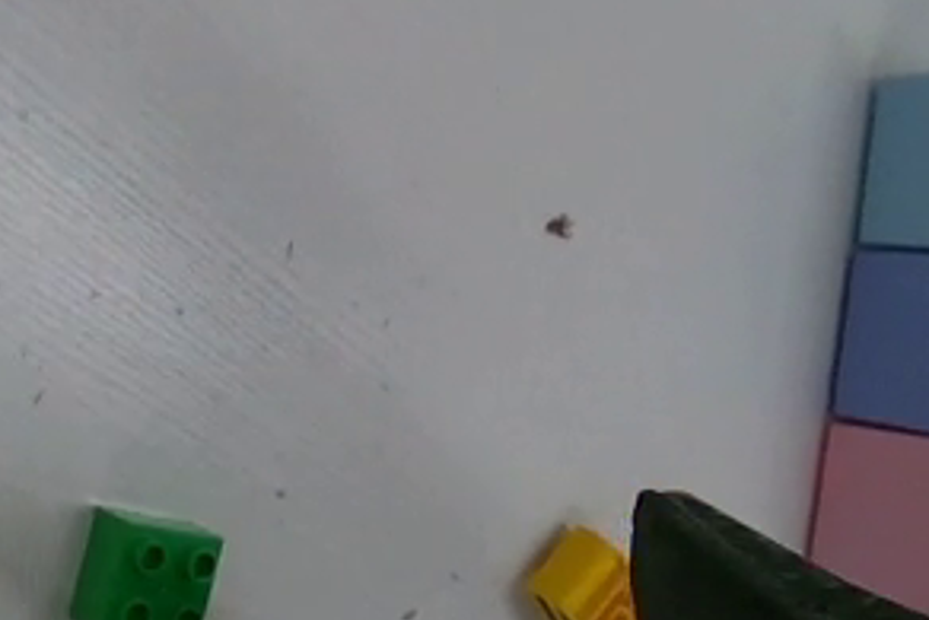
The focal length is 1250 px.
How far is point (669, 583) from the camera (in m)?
0.14
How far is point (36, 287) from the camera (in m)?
0.32
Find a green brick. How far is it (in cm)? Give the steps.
Location: (147, 570)
Edges: (81, 562), (208, 594)
Span in pixels = √((208 − 81)² + (594 − 562)²) = 131 px
Actual span ≈ 3.5 cm
Depth = focal length × actual span ÷ span in pixels = 1250 × 3.5 ÷ 131 = 33.4 cm
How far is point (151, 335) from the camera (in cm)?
34.5
